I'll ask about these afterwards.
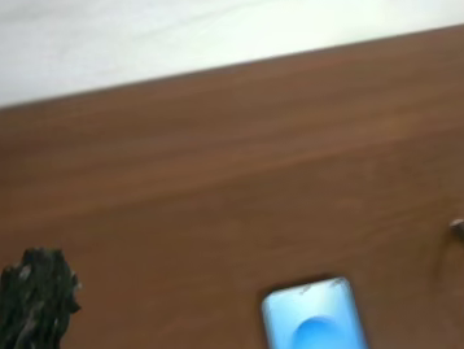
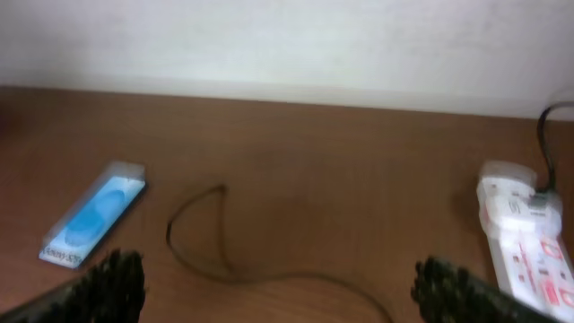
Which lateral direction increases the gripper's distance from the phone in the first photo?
left
